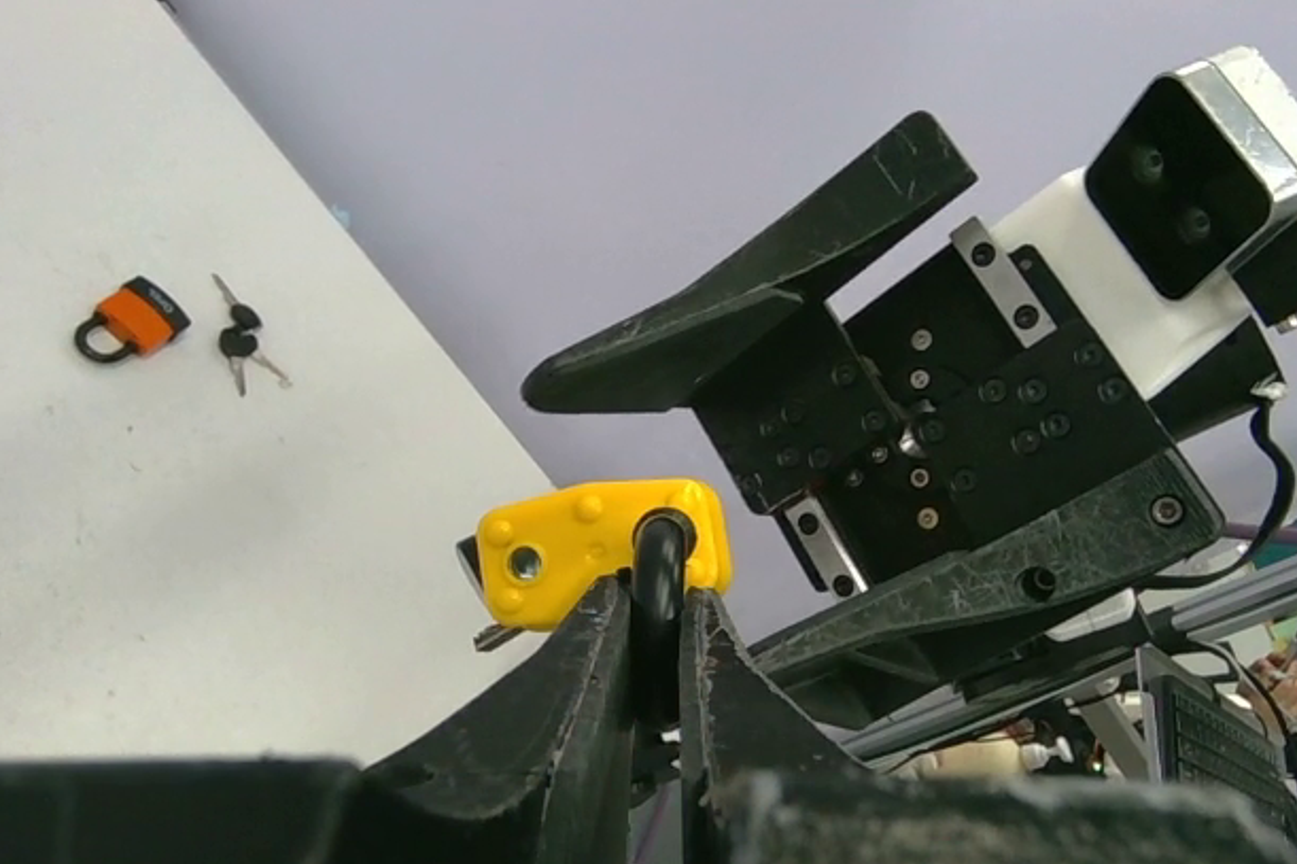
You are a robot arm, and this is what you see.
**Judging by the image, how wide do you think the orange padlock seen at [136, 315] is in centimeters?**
4.5 cm

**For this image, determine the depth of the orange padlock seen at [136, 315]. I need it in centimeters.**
62.3 cm

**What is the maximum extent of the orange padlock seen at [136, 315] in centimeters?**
6.9 cm

